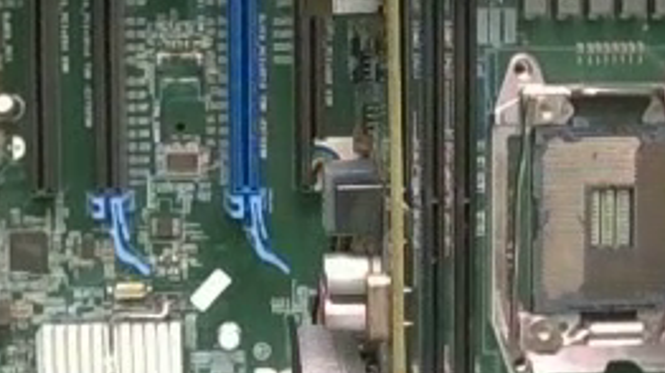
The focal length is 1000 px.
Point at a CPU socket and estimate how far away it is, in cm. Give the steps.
Location: (605, 171)
Opposite edges: (607, 87), (607, 369)
Apparent size = 369 − 87 = 282 px
Real size ≈ 8.8 cm
Distance from the camera = focal length × real size / apparent size = 1000 × 8.8 / 282 = 31.2 cm
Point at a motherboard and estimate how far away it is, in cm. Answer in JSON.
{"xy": [130, 107], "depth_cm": 30.7}
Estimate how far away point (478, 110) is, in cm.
31.3
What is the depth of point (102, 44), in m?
0.304
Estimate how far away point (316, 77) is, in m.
0.309
